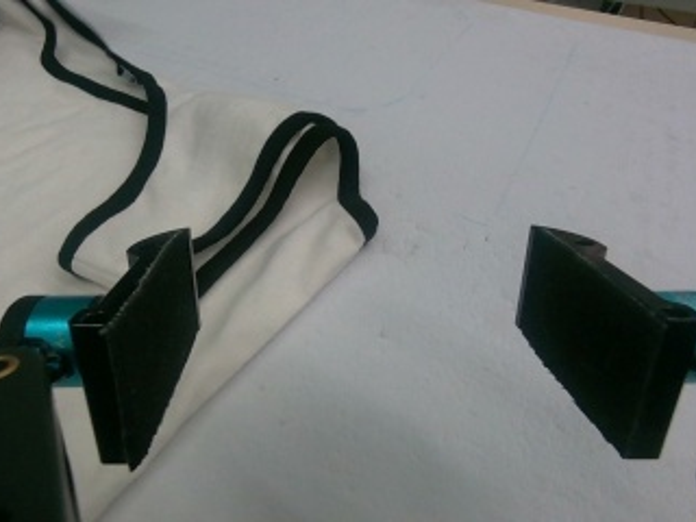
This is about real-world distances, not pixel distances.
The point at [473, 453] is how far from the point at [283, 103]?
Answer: About 7.9 inches, straight-line.
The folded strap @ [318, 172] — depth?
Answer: 8.2 inches, roughly.
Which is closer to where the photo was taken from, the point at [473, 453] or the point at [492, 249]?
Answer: It looks like the point at [473, 453] is nearer.
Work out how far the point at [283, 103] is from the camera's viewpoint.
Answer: Maybe 10.2 inches.
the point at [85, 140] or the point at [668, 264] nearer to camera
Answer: Closer: the point at [668, 264]
